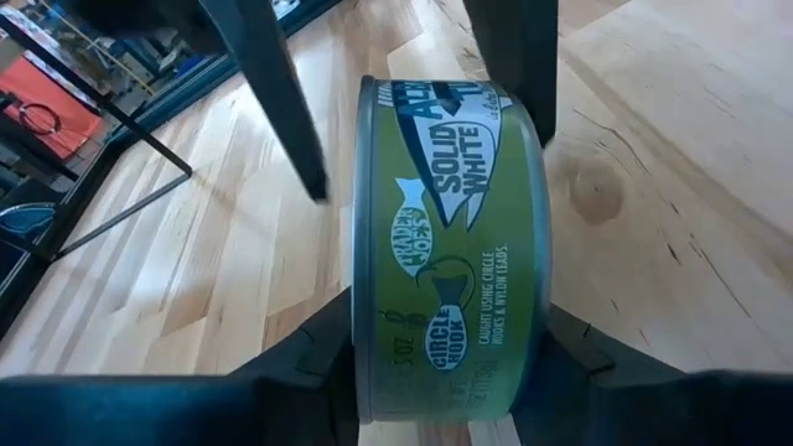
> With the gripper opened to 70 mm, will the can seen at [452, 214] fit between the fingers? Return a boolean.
true
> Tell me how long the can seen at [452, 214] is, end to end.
The maximum extent of the can seen at [452, 214] is roughly 6.7 cm.
